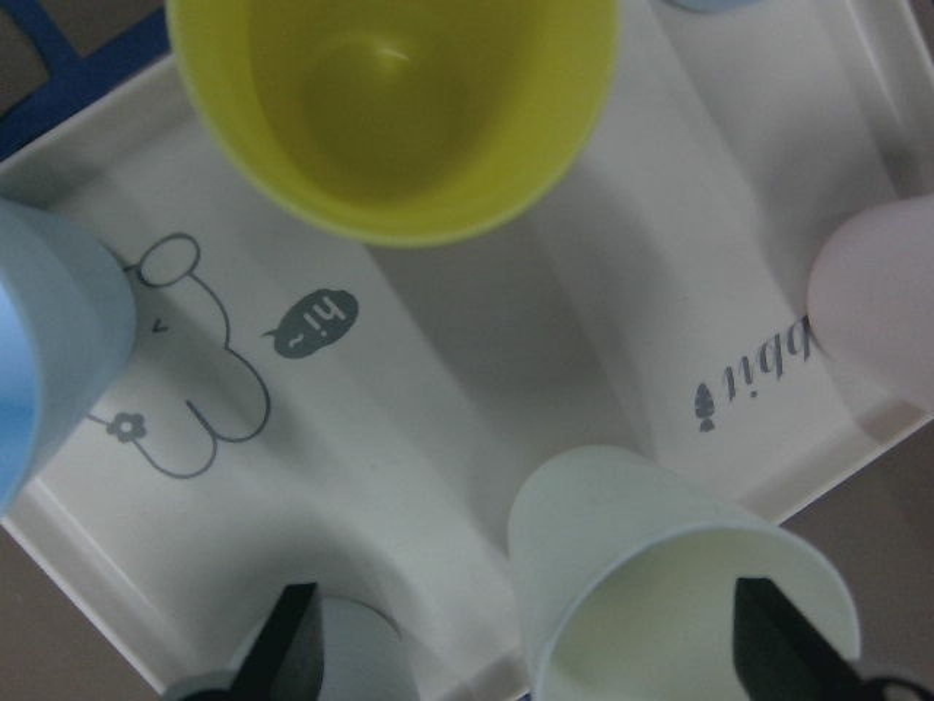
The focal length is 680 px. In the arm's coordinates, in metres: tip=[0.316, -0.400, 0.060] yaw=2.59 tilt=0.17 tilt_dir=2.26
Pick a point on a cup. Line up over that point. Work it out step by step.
Cup: at (66, 298)
Spot straight below the gripper: (523, 596)
Offset right in the picture ≈ -0.092 m
Offset up in the picture ≈ 0.074 m
Picture right, in the arm's axes = (cos(yaw), sin(yaw)) = (cos(2.59), sin(2.59)) = (-0.852, 0.524)
Picture up, in the arm's axes = (-sin(yaw), cos(yaw)) = (-0.524, -0.852)
Move = offset right × picture right + offset up × picture up = -0.092 × (-0.852, 0.524) + 0.074 × (-0.524, -0.852) = (0.040, -0.111) m
Goal = tip + move = (0.316, -0.400) + (0.040, -0.111) = (0.356, -0.511) m
Length of the move = √(0.040² + (-0.111)²) = 0.118 m
Lined up to begin with (within 0.02 m)? 0.118 ≥ 0.02, so no
